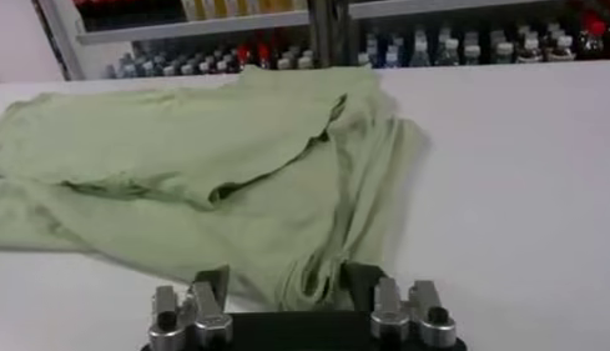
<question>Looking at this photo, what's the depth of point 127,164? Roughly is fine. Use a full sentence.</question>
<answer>The depth of point 127,164 is 39 cm.</answer>
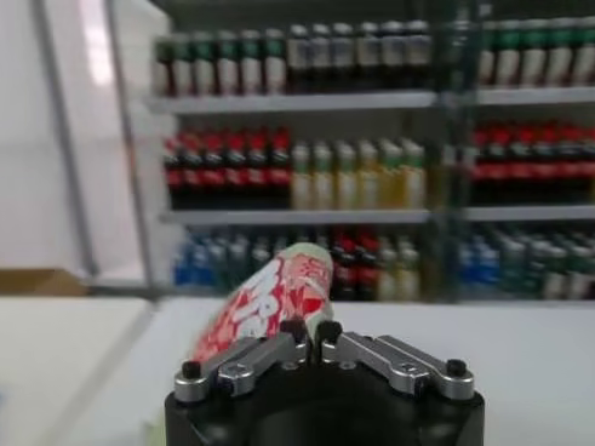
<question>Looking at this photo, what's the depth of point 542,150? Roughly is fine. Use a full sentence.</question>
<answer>The depth of point 542,150 is 125 cm.</answer>
